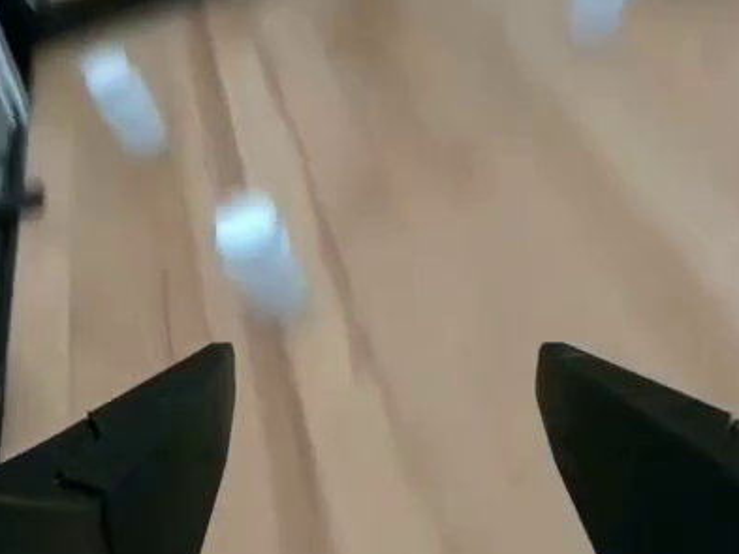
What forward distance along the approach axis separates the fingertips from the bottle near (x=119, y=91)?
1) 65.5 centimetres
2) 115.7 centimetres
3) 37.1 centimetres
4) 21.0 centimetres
3)
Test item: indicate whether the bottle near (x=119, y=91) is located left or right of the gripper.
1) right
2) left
2)
